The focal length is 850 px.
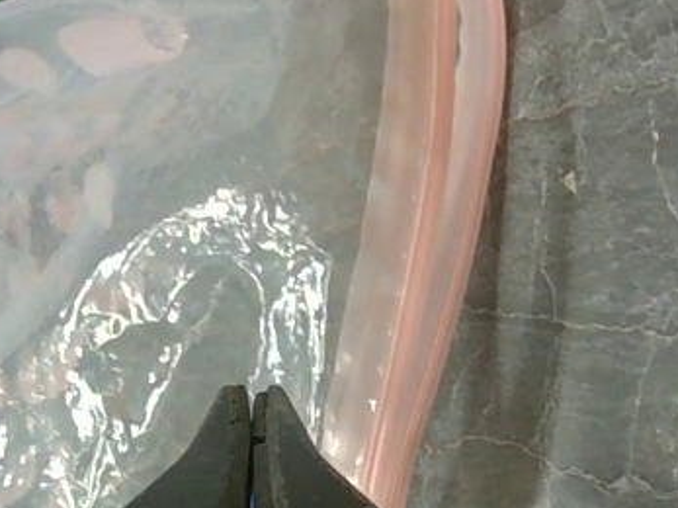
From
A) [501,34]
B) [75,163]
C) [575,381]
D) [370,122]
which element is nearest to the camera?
[575,381]

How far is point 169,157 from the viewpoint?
27.9cm

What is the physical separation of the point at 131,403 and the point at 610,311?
0.488 ft

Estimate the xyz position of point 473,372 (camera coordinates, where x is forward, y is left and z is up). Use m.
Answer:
(0.203, -0.032, -0.028)

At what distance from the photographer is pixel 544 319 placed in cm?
19.5

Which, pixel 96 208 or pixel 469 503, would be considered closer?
pixel 469 503

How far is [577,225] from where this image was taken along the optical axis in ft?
0.641

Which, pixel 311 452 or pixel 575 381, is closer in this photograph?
pixel 311 452

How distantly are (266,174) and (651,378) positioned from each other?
0.132 meters

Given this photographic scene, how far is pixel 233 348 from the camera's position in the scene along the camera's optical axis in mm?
252

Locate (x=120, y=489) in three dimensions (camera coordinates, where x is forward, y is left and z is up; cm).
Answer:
(25.9, 7.0, -7.5)

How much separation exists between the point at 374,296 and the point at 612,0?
8.8 cm

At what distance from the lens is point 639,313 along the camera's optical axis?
0.181 m

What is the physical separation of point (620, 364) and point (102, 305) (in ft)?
0.543

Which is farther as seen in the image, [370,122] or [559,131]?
[370,122]

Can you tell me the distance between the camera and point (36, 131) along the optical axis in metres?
0.303

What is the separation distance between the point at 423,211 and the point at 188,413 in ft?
0.350

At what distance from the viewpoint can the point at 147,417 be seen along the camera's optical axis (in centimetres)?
25.8

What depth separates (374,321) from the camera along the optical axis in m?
0.192

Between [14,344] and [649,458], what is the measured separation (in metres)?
0.209

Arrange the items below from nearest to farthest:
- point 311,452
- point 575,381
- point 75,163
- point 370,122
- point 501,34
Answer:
point 311,452, point 575,381, point 501,34, point 370,122, point 75,163

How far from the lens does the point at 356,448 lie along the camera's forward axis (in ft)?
0.622

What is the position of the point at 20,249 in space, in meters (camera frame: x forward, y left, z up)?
(0.294, 0.114, 0.002)
